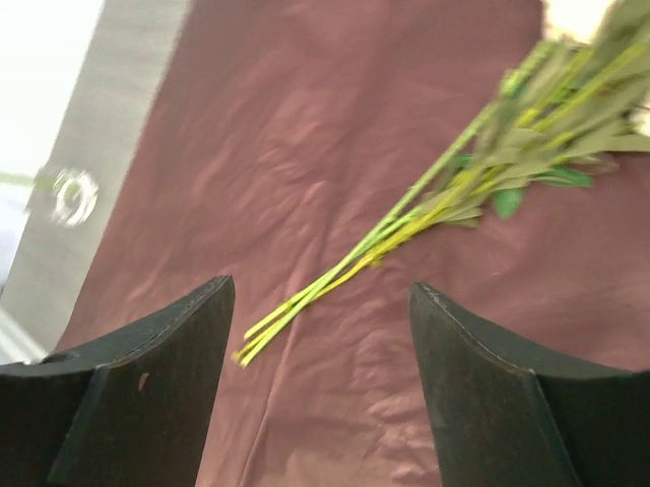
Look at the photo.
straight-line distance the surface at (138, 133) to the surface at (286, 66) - 21.1 centimeters
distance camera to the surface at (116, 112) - 48.9 centimeters
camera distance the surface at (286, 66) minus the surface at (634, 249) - 13.1 centimeters
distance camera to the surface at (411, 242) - 29.3 centimeters
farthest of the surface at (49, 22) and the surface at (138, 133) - the surface at (49, 22)
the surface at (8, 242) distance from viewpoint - 58.7 centimeters
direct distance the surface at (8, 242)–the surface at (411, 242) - 61.3 centimeters
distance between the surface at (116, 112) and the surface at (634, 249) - 53.8 centimeters
